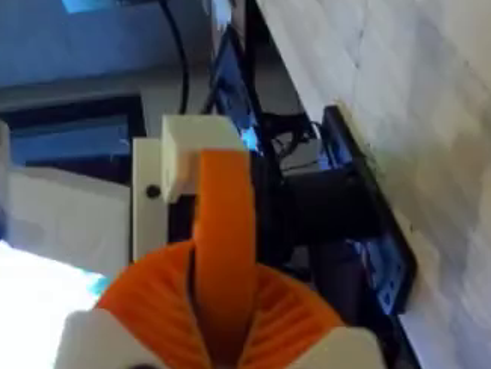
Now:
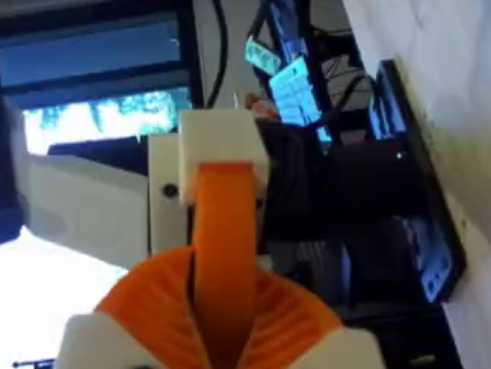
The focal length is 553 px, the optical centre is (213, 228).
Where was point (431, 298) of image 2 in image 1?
[388, 311]
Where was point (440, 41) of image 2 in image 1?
[377, 75]
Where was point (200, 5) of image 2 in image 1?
[148, 108]
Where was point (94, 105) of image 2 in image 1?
hidden
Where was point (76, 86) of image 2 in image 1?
hidden
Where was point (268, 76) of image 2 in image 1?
hidden
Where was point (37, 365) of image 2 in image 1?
out of view
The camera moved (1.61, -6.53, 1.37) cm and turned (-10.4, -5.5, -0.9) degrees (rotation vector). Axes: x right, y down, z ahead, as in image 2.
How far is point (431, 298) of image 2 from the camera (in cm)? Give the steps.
In image 1: (388, 311)
Lens distortion: small
With the camera's turn undone = (388, 311) rotated by (10.4, 5.5, 0.9) degrees = (446, 214)
Shift in y = 214 - 298 = -84 px
Pixels from centre = 214 - 228 = -14 px
Depth = (focal length * move down - pixels from centre * move ahead) / shift = (553 * (-6.53) - (-14) * 1.37) / (-84) = (-3611.09 - (-19.18)) / (-84) = -3591.91 / (-84) = 42.8 cm
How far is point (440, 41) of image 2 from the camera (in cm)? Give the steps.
In image 1: (377, 75)
Lens distortion: small
With the camera's turn undone = (377, 75) rotated by (10.4, 5.5, 0.9) degrees = (455, -45)
Shift in y = -45 - 41 = -86 px
Pixels from centre = -45 - 228 = -273 px
Depth = (focal length * move down - pixels from centre * move ahead) / shift = (553 * (-6.53) - (-273) * 1.37) / (-86) = (-3611.09 - (-374.01)) / (-86) = -3237.08 / (-86) = 37.6 cm
